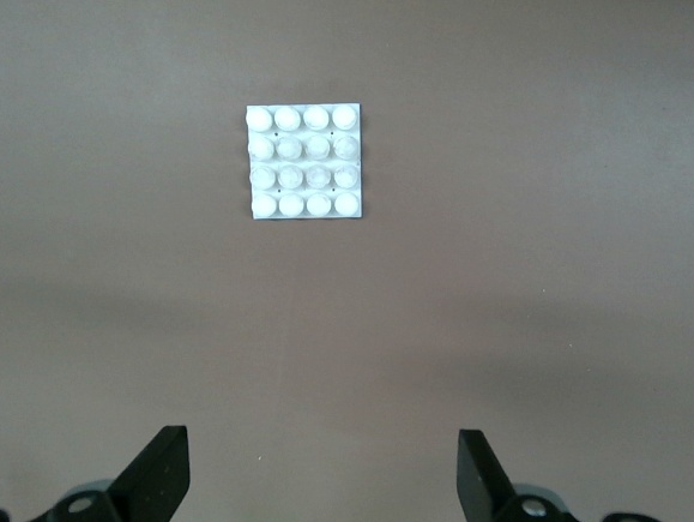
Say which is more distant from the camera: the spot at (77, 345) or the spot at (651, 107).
the spot at (77, 345)
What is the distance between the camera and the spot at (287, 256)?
56 centimetres
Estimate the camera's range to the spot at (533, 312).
56 centimetres
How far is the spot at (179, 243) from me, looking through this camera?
57 centimetres
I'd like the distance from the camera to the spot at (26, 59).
54 centimetres
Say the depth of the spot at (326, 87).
52 centimetres
